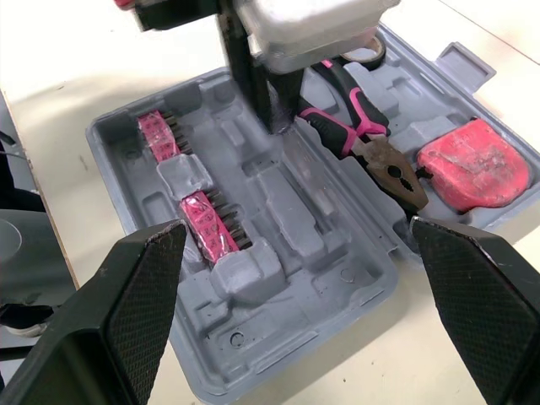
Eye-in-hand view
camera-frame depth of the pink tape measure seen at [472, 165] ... 20.4 centimetres
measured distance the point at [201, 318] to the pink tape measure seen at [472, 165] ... 18.6 centimetres
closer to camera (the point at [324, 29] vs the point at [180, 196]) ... the point at [324, 29]
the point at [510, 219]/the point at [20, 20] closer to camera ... the point at [510, 219]
